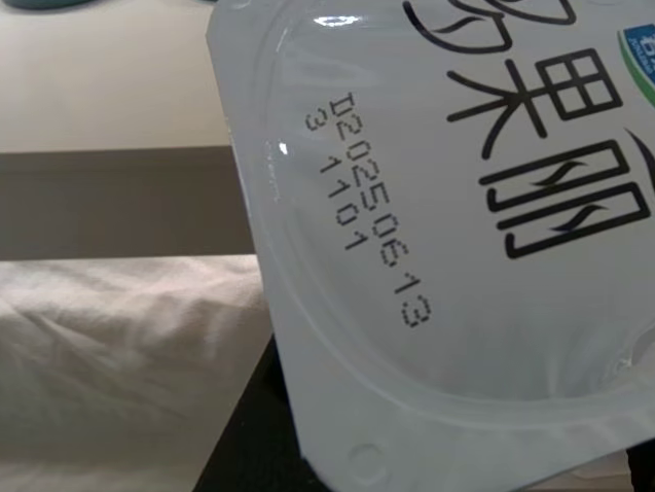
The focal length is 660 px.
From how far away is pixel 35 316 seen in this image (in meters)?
0.803

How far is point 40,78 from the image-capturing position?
1.671 ft

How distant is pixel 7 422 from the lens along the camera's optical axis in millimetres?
860

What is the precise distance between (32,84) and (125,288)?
328 millimetres

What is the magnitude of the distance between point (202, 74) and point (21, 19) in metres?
0.199

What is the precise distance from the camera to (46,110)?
47.7 centimetres

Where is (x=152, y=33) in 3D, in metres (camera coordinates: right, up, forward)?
(-0.130, 0.163, 0.541)

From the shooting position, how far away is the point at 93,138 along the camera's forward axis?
1.459ft

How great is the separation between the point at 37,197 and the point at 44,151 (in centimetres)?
4.1

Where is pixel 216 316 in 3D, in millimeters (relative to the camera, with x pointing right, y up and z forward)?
(-113, -74, 742)

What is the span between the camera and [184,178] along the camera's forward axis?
44.3 centimetres

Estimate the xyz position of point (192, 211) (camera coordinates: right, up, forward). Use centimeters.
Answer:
(-8.6, 2.3, 46.4)

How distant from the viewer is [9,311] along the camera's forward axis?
0.811 meters

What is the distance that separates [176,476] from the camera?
0.815 meters

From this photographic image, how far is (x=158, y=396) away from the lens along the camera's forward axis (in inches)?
31.17

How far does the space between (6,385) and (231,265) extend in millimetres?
307

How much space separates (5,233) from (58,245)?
33 mm

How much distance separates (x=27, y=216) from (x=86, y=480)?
46.4 centimetres
